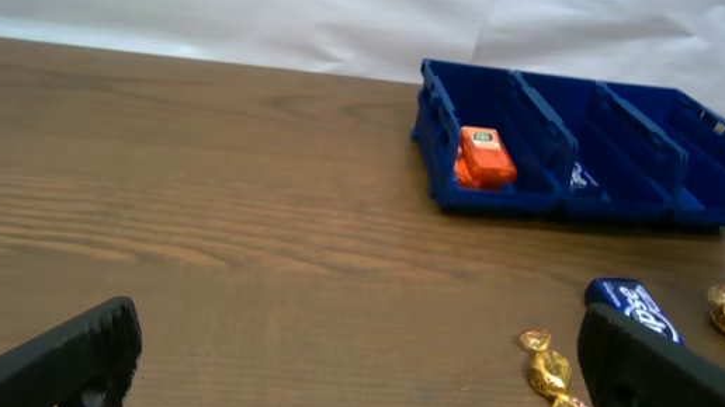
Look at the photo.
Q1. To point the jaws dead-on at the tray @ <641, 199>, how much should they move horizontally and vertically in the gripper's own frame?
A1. right 258 mm, then down 141 mm

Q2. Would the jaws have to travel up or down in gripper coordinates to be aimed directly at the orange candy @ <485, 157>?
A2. down

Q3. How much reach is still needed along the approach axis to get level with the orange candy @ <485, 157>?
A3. roughly 306 mm

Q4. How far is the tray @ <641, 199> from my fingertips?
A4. roughly 415 mm

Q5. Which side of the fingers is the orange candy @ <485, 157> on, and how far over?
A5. right 114 mm

